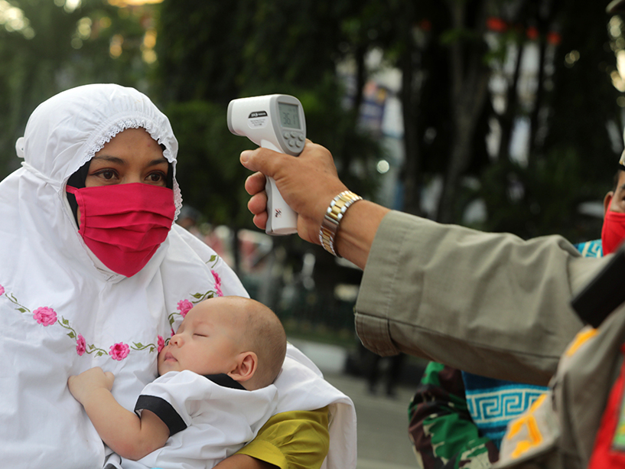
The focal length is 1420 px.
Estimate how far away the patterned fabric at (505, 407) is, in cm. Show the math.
Edges: (464, 389), (548, 389)
Real size ≈ 8.7 cm
Size in the image = 548 - 464 = 84 px
Depth = focal length × real size / size in the image = 1420 × 8.7 / 84 = 147.1 cm
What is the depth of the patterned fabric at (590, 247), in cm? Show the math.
Edges: (574, 246), (602, 246)
Real size ≈ 2.9 cm
Size in the image = 602 - 574 = 28 px
Depth = focal length × real size / size in the image = 1420 × 2.9 / 28 = 147.1 cm
